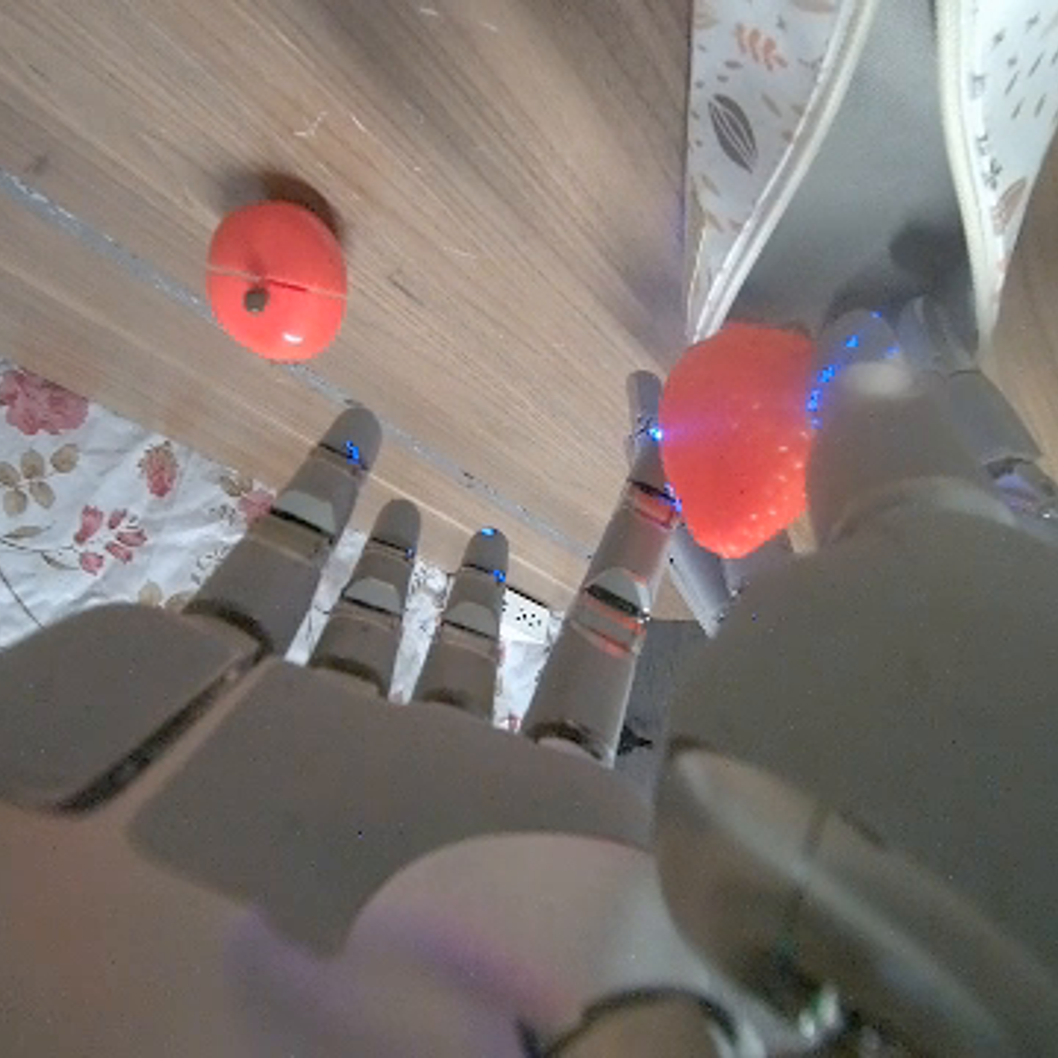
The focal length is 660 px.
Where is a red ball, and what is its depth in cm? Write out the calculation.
Pixel: (280, 277)
Edges: (207, 282), (345, 282)
Size in the image = 345 - 207 = 138 px
Real size: about 5.4 cm
Distance from the camera = focal length * real size / size in the image = 660 * 5.4 / 138 = 25.8 cm
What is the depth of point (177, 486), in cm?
60.5
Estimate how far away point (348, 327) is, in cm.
35.8
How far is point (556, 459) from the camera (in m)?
0.454
